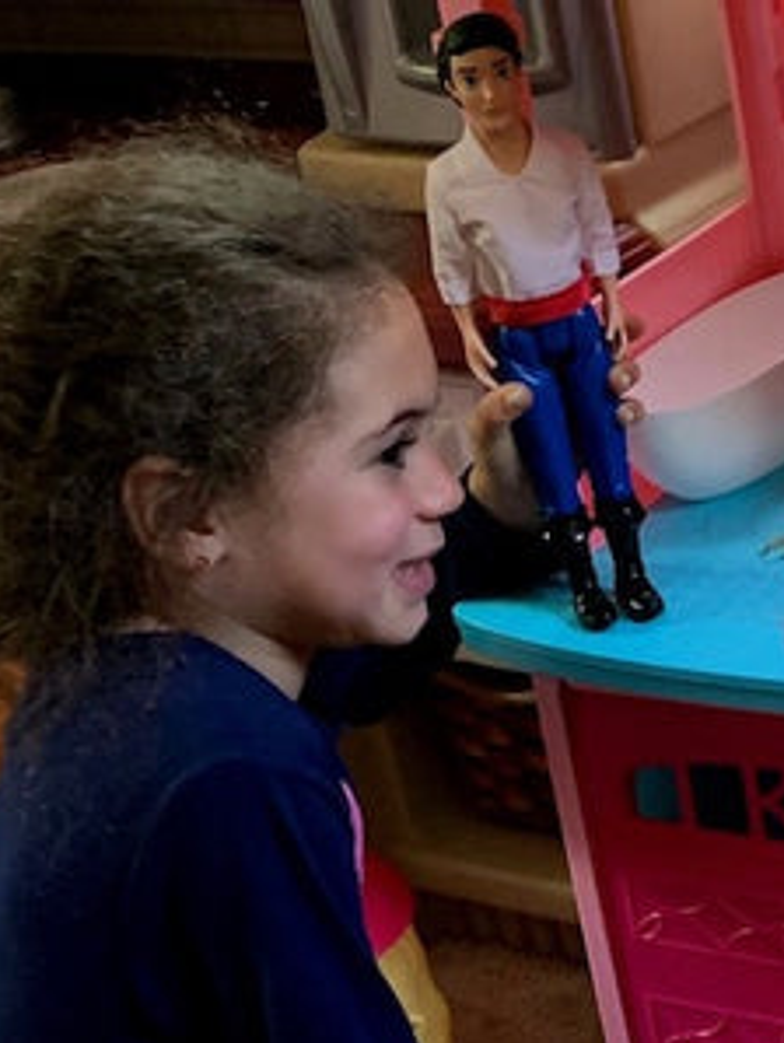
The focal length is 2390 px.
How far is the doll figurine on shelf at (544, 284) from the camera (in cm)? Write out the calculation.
Endpoints: (509, 23), (583, 627)
True span: about 31.2 cm
Span in the image = sqrt((583 - 509)^2 + (627 - 23)^2) = 609 px
Distance = focal length * true span / span in the image = 2390 * 31.2 / 609 = 122.4 cm
